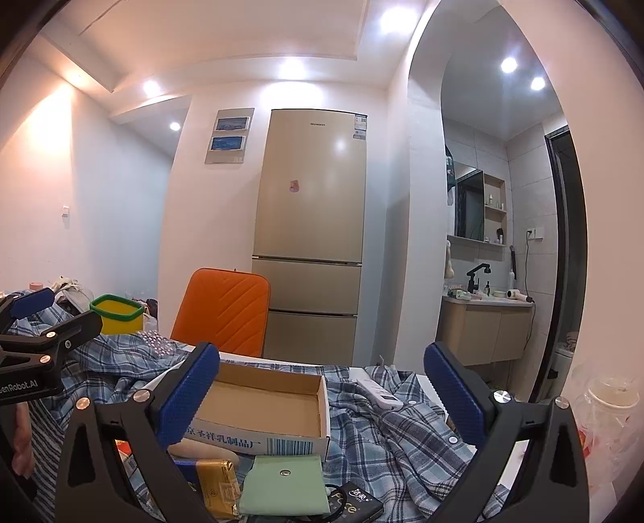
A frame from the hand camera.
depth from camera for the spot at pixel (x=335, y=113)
Approximately 3.7 ft
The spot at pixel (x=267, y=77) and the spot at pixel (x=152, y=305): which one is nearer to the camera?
The spot at pixel (x=267, y=77)
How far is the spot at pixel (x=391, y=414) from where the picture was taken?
Approximately 1.0 ft
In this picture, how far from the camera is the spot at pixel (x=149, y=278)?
Approximately 9.4 ft
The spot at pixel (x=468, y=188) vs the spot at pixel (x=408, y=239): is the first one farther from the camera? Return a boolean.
True
